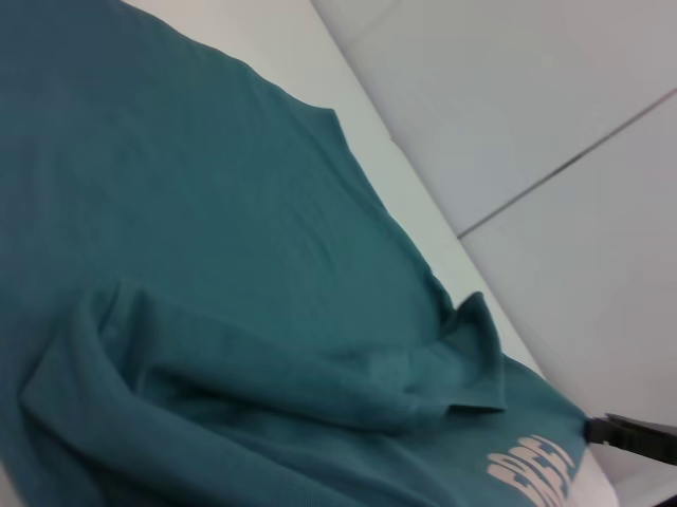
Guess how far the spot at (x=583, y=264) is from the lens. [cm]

88.9 centimeters

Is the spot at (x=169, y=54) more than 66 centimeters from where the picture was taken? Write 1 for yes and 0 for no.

0

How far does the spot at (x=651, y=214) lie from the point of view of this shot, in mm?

852 millimeters

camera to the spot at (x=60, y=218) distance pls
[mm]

299 millimeters

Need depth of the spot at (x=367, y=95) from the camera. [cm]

106.5 centimeters

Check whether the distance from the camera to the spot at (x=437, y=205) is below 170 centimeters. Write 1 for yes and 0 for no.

1

